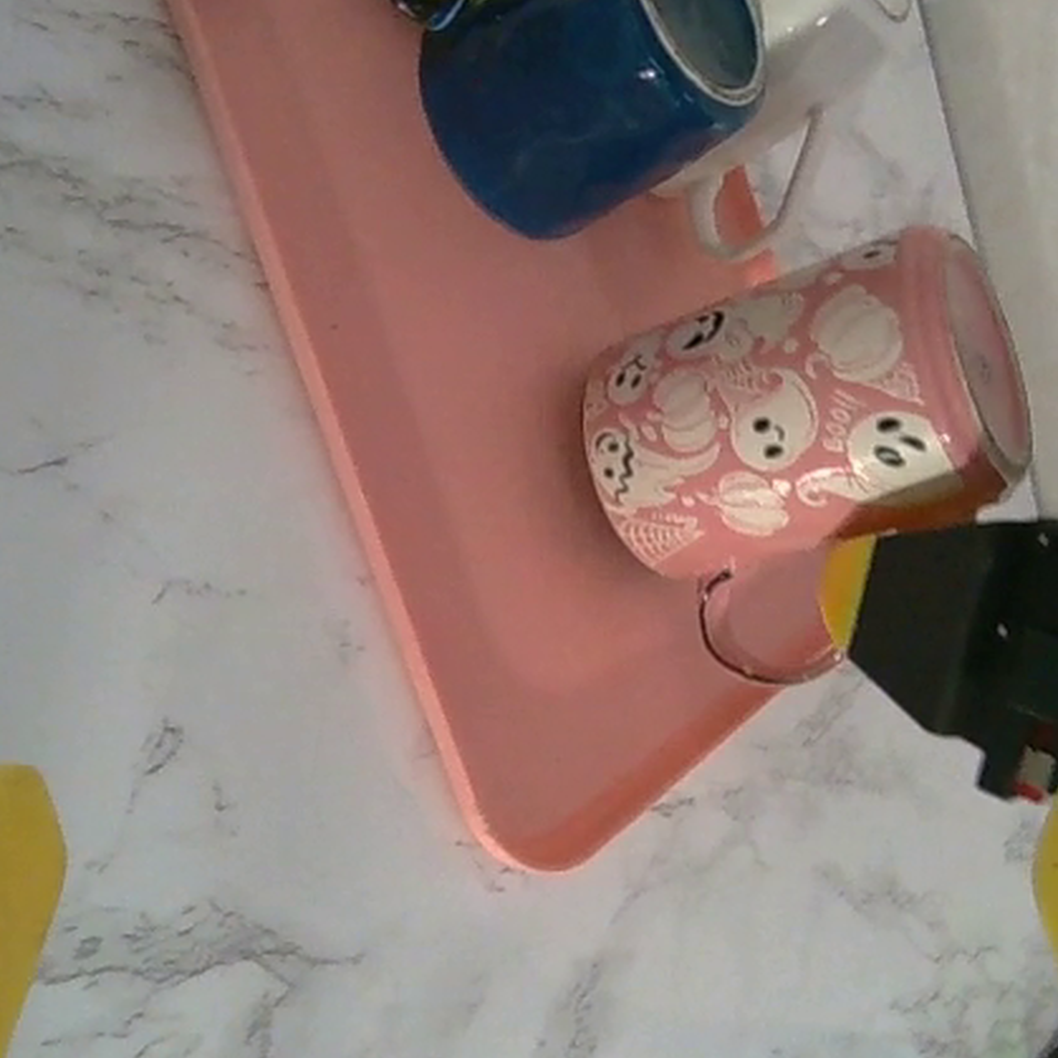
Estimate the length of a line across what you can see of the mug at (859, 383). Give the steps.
Real size ≈ 13.6 cm
Endpoints: (630, 549), (991, 289)
Size in pixels = sqrt((991 - 630)^2 + (549 - 289)^2) = 445 px
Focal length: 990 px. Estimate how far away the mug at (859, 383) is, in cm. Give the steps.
Distance from the camera = focal length * real size / size in pixels = 990 * 13.6 / 445 = 30.3 cm
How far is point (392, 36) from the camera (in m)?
0.33
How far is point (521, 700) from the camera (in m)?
0.31
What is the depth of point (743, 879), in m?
0.38
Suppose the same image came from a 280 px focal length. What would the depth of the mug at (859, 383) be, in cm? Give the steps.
Distance from the camera = focal length * real size / size in pixels = 280 * 13.6 / 445 = 8.6 cm
